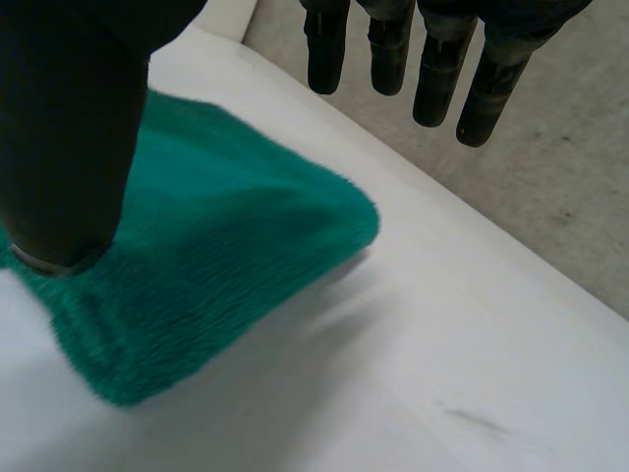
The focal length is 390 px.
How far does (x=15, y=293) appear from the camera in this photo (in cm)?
15.0

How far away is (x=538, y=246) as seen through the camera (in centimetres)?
63.2

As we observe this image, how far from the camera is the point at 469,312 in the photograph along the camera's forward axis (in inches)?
12.55

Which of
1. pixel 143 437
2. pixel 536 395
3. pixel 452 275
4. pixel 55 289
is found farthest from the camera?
pixel 452 275

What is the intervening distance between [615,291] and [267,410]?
63.9 cm

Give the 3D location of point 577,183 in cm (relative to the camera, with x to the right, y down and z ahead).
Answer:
(41.0, -7.6, 59.1)

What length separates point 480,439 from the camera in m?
0.20

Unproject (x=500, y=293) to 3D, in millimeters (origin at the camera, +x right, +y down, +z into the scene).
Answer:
(192, 61, 389)

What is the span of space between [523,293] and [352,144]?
322 mm

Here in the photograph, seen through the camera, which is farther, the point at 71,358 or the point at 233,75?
the point at 233,75

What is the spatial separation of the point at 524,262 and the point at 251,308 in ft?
1.60

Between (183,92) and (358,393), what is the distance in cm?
36.1

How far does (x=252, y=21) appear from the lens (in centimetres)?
90.8

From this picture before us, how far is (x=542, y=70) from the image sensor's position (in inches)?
23.53

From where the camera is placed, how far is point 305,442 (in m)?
0.15

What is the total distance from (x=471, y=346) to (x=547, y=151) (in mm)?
470

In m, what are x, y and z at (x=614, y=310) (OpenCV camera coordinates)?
(0.463, 0.118, 0.584)

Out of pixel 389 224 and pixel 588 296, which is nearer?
pixel 389 224

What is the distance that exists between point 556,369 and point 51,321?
1.153 feet

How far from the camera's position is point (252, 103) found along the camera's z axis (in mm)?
512

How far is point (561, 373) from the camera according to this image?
0.31 meters

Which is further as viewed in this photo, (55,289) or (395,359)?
(395,359)

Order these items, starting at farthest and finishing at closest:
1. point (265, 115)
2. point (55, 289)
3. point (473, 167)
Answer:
point (473, 167), point (265, 115), point (55, 289)
